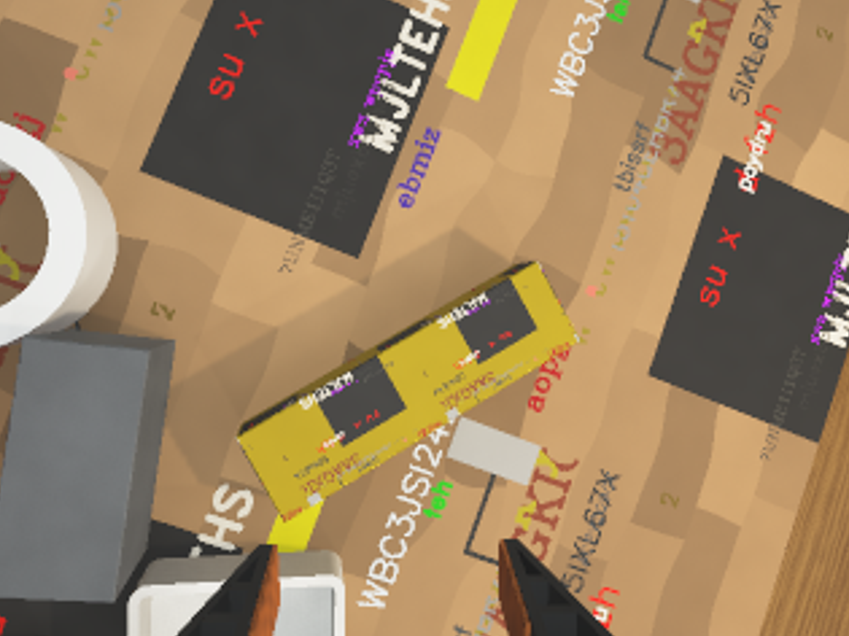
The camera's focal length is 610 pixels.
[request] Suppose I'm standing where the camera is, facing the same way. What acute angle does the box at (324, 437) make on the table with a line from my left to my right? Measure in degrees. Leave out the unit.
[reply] 29
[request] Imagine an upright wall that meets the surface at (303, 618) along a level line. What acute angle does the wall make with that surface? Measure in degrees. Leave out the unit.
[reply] 90
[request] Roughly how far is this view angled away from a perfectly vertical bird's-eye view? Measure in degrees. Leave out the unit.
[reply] 12
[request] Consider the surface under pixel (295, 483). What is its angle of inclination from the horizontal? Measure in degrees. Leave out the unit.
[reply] 0
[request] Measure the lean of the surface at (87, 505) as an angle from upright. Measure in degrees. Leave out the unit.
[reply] 90
